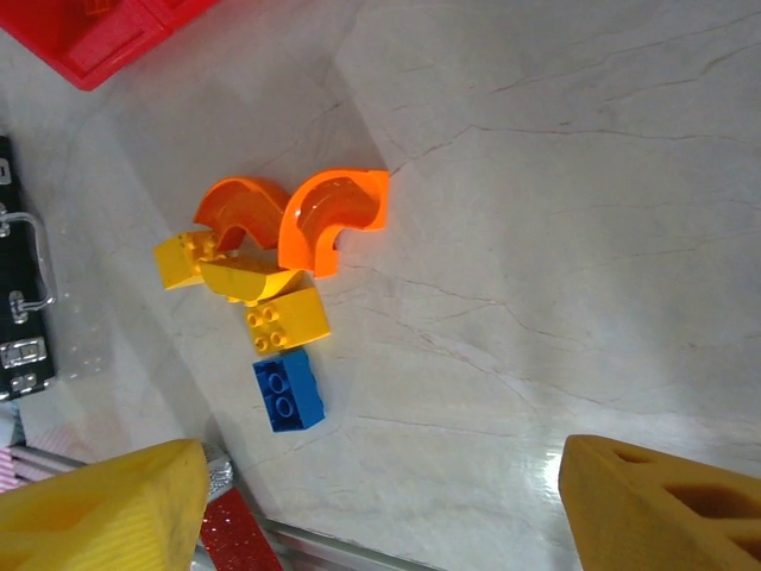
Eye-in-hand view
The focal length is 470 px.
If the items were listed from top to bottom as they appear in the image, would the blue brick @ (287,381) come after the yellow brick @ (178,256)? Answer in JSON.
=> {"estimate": "yes"}
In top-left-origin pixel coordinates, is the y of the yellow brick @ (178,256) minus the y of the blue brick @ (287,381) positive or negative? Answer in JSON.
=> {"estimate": "negative"}
